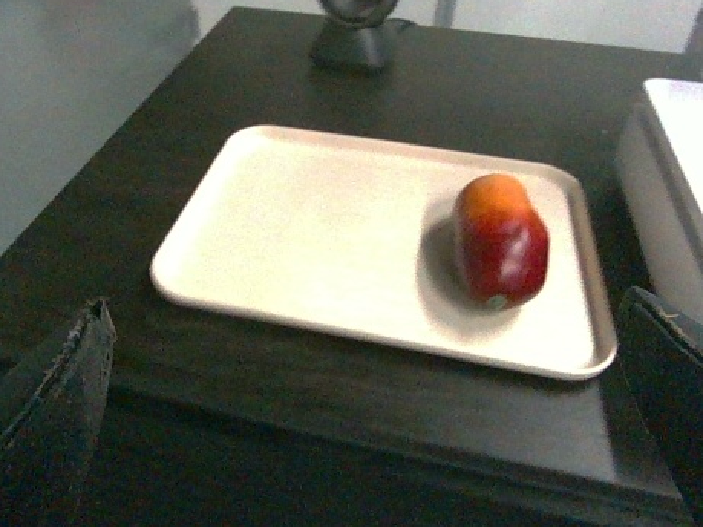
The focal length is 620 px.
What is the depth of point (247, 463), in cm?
36.5
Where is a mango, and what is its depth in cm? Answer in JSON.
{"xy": [500, 239], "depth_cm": 38.5}
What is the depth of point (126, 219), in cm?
48.2
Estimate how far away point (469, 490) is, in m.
0.335
